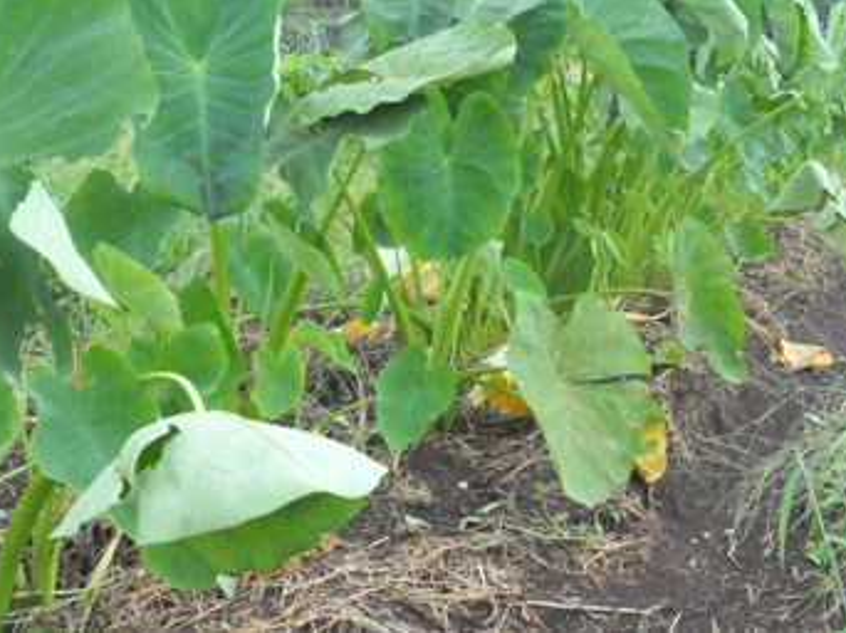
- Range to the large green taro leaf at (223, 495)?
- Around 1.55m
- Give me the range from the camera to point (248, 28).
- Around 2.06m
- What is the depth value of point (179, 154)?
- Around 2.04m
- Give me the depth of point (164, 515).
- Around 1.55m
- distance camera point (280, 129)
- Around 2.12m
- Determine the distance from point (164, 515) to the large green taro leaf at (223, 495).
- Around 0.07m
